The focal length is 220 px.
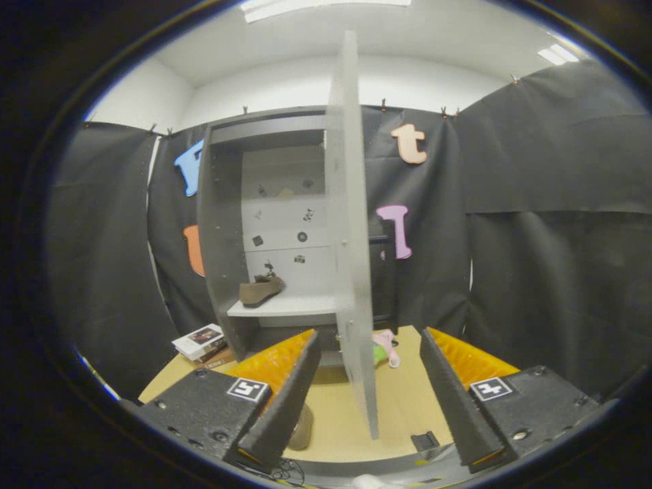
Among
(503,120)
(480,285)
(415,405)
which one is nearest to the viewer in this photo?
(415,405)

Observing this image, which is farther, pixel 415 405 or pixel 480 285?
pixel 480 285

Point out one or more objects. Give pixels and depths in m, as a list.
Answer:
- cabinet (224, 224): 0.644 m

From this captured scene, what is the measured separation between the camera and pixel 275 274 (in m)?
0.82

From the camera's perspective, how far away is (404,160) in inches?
42.29

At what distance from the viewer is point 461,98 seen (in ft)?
3.20

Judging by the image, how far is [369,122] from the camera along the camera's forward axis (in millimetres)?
1074

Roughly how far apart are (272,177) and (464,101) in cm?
144.7

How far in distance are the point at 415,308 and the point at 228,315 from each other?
98.5 cm

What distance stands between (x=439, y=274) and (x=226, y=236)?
3.523 ft

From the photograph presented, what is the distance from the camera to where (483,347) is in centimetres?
88.5

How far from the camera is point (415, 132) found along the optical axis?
3.456ft

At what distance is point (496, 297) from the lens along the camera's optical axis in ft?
2.75

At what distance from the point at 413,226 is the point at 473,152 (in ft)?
2.03

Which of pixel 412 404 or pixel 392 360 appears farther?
pixel 392 360

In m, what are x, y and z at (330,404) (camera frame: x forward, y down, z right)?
(0.494, 0.559, -0.020)

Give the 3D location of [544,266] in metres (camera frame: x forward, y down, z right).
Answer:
(0.534, 0.102, 0.855)

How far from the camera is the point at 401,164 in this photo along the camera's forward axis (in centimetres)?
107.9
